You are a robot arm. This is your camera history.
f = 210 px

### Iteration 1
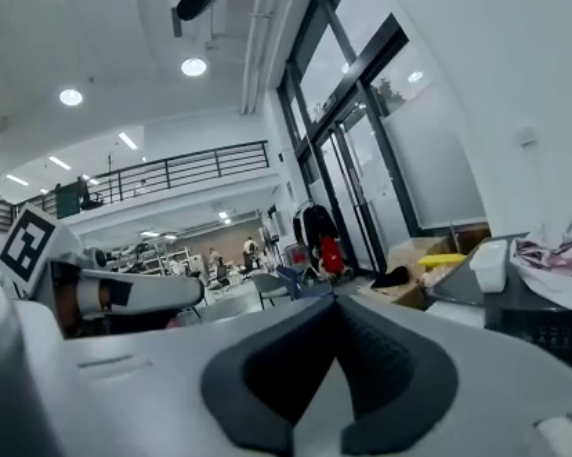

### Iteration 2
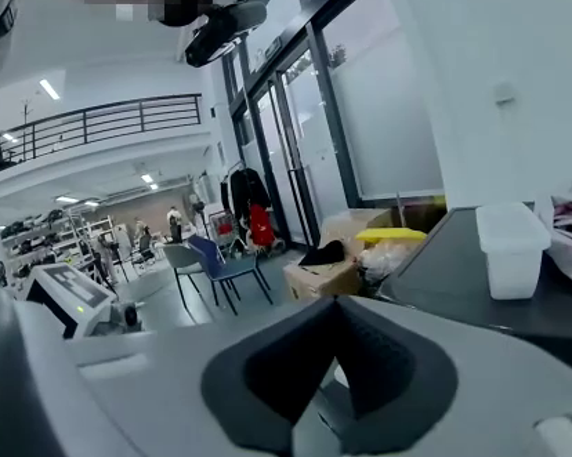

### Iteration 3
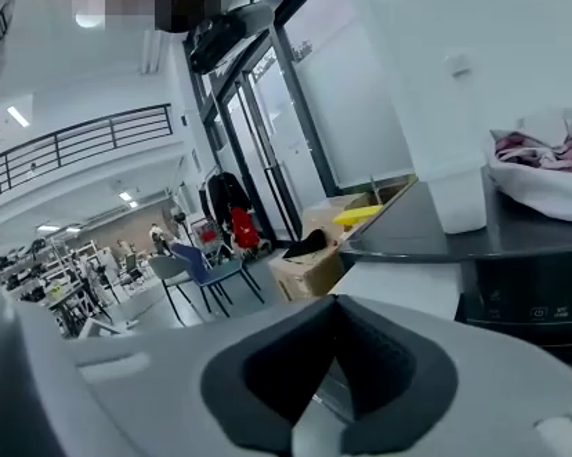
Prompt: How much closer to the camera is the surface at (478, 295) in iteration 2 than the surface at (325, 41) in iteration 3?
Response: 3.4 ft

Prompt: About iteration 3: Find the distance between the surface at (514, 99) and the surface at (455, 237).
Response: Approximately 2.9 ft

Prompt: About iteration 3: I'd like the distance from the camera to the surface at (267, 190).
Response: Approximately 9.4 ft

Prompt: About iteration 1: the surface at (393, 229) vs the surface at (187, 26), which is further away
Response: The surface at (187, 26)

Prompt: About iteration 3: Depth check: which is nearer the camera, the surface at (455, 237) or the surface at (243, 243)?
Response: The surface at (455, 237)

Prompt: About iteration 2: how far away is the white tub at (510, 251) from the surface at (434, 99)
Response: Approximately 3.2 ft

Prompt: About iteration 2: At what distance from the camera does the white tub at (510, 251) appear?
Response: Approximately 0.5 ft

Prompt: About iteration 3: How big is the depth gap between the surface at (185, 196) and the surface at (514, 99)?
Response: Approximately 13.8 ft

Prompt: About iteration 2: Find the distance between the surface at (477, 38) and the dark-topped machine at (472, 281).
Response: Approximately 3.4 ft

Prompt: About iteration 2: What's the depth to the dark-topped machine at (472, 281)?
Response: Approximately 0.8 ft

